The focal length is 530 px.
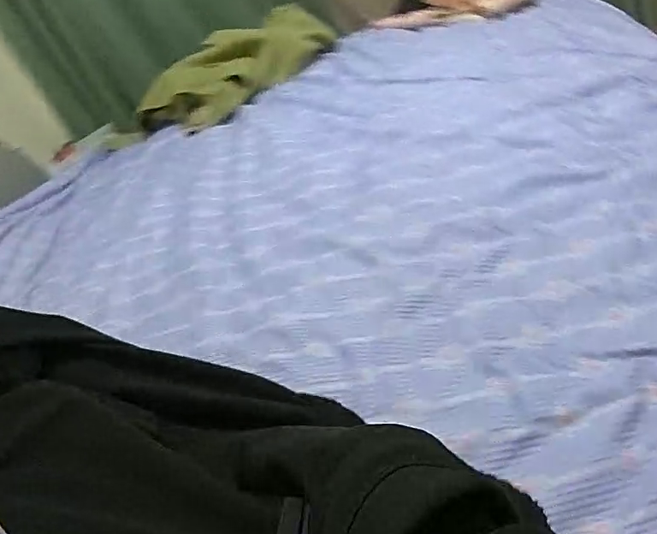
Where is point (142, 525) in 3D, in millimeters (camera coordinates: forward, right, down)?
(142, -59, 78)

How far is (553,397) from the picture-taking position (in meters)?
0.41

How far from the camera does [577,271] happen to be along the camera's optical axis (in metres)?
0.51

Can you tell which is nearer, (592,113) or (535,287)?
(535,287)

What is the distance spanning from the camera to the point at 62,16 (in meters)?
2.05

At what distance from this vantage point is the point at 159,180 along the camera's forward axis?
1144mm

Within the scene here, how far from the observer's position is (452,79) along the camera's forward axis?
96.9 centimetres

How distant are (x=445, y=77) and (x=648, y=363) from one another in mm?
749

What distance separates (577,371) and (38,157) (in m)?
2.66

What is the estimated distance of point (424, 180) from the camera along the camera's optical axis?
2.349 feet

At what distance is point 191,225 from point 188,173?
233mm

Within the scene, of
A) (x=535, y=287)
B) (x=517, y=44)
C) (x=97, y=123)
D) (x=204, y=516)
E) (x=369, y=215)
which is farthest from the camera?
(x=97, y=123)

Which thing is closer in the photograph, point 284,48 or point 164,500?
point 164,500

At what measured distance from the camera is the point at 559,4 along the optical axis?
1215mm

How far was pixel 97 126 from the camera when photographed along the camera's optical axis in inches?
97.91

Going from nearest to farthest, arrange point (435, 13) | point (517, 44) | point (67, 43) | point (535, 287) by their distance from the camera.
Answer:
point (535, 287)
point (517, 44)
point (435, 13)
point (67, 43)

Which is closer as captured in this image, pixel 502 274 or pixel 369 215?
pixel 502 274

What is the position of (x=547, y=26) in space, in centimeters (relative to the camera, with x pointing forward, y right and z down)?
(107.8, 49.8, -59.0)

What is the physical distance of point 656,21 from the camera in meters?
1.94

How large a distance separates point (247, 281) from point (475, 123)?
0.43m

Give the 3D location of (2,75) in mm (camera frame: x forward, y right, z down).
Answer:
(2224, -1645, -1068)

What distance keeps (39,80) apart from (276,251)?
92.68 inches

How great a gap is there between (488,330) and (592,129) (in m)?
0.41
